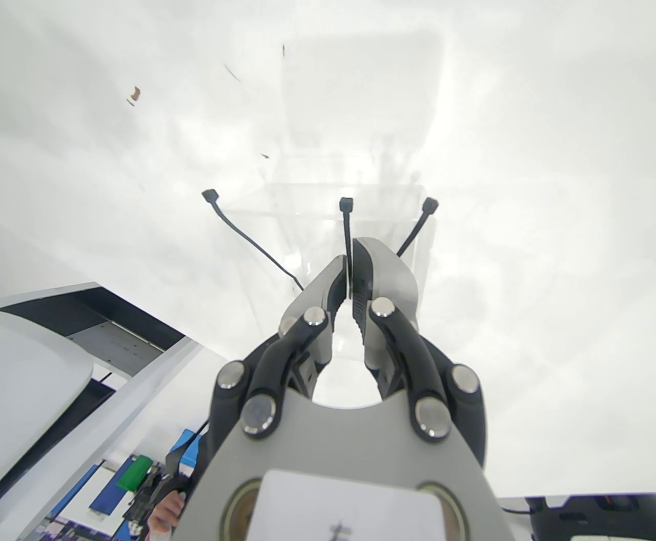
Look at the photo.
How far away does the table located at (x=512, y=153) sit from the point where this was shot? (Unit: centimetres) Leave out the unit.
10.2
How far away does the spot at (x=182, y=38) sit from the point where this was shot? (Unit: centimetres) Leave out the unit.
10.5
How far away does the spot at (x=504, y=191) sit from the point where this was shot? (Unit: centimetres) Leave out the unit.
11.0
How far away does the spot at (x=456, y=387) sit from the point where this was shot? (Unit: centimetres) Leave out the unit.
6.6
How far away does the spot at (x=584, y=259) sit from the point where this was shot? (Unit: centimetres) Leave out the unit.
11.9
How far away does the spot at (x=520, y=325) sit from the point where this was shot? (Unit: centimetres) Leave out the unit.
14.9
